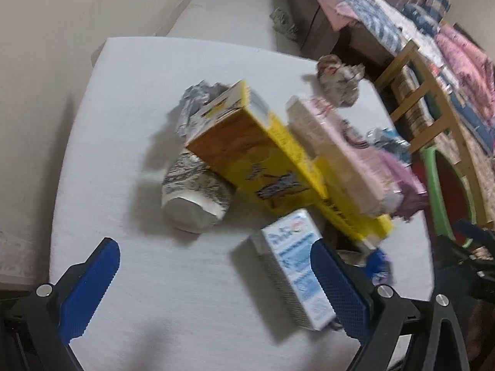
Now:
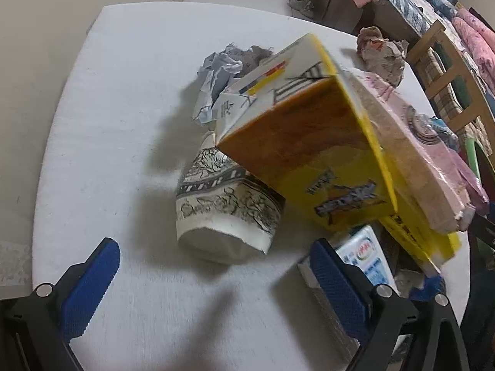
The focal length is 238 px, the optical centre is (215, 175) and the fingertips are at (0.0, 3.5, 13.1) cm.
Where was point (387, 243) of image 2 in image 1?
[327, 227]
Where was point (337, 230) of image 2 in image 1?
[281, 213]
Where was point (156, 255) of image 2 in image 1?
[147, 227]
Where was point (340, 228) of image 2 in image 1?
[283, 211]
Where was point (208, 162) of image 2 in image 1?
[185, 163]
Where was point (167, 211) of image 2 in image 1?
[155, 196]
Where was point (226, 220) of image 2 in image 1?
[192, 193]
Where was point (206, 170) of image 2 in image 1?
[183, 168]
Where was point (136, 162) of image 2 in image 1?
[133, 163]
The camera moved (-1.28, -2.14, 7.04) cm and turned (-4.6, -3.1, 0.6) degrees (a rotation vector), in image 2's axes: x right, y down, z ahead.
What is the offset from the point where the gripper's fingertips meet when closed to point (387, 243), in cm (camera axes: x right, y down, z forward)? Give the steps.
Match in image 1: (327, 227)
Lens distortion: too large to triangulate
Estimated depth: about 16.3 cm
Right of the camera: about 15.1 cm
Down from the camera: about 6.0 cm
From the fingertips = (right, down, depth) - fingertips = (15.1, 6.0, 16.3) - (0.0, 3.5, 13.1) = (15.1, 2.5, 3.2) cm
Between the fingers? no
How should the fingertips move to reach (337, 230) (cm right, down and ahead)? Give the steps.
Match in image 1: (281, 213)
Lens distortion: too large to triangulate
Estimated depth: about 15.7 cm
Right of the camera: about 9.1 cm
Down from the camera: about 4.0 cm
From the fingertips = (right, down, depth) - fingertips = (9.1, 4.0, 15.7) - (0.0, 3.5, 13.1) = (9.1, 0.5, 2.6) cm
Between the fingers? no
